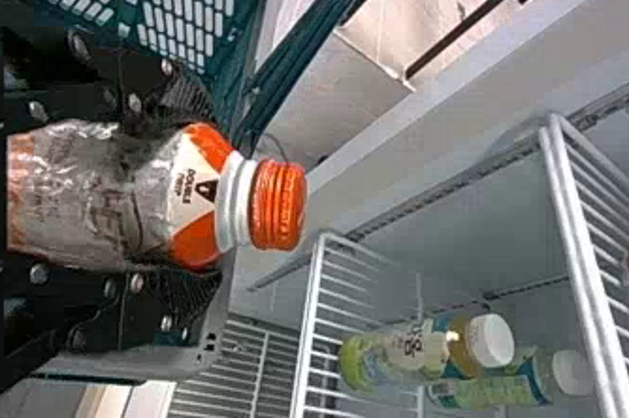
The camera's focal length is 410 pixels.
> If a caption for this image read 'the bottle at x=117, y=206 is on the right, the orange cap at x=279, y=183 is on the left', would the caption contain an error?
yes
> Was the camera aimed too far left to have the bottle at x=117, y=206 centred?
no
